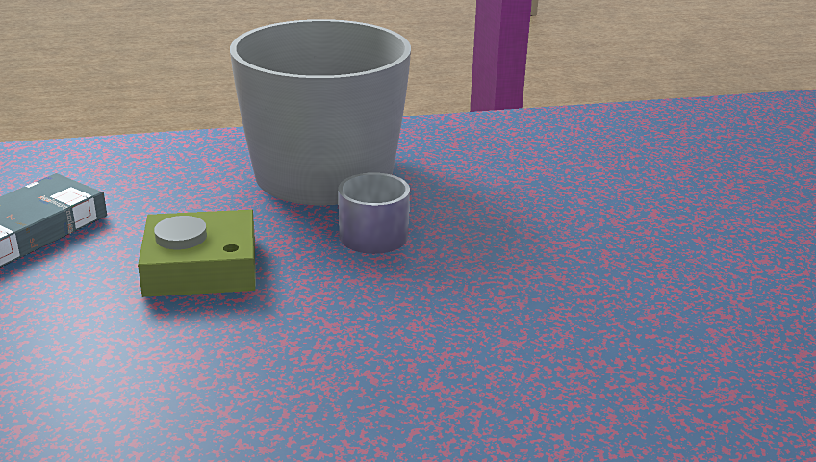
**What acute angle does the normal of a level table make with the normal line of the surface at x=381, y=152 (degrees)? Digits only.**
82

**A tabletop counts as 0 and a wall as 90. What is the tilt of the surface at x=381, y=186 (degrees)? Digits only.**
90

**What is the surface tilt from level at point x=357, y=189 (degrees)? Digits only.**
90

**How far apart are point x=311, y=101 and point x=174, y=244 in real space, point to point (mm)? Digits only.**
127

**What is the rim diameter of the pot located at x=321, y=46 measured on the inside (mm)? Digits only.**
114

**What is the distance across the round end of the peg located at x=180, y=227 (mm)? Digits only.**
30

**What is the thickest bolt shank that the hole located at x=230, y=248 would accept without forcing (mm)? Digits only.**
9

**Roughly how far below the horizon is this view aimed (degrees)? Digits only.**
30

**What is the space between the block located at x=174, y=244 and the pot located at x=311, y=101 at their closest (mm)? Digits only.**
51

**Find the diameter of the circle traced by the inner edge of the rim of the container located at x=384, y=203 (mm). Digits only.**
40

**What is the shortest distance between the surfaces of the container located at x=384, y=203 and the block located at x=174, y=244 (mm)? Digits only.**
54

